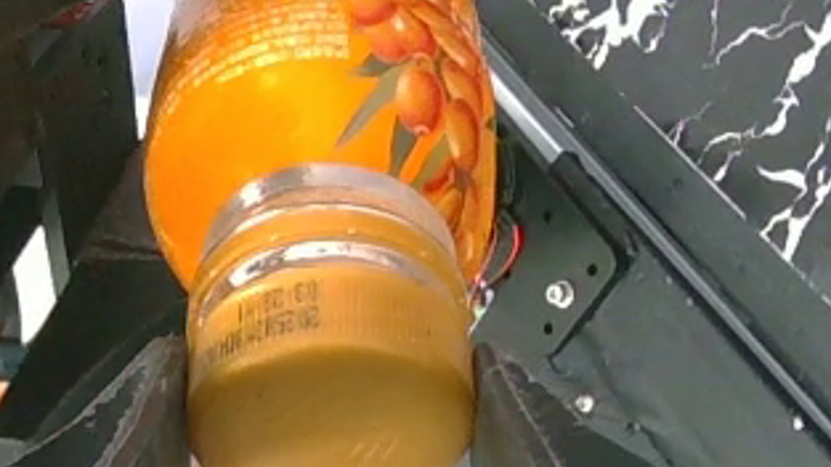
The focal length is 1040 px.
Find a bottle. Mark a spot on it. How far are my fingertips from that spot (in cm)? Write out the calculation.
Where the fingertips would meet: at (335, 361), depth ≈ 14.9 cm
Bottle: at (322, 115), depth ≈ 15.4 cm
Forward = object depth - fingertip depth = 15.4 - 14.9 = 0.5 cm
Right of the fingertips ≈ -0.2 cm
Down from the fingertips ≈ -3.6 cm
Straight-line distance = √(forward² + right² + down²) = √(0.5² + (-0.2)² + (-3.6)²) = 3.6 cm
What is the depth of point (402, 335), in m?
0.129
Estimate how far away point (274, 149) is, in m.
0.154
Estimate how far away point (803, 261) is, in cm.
42.4
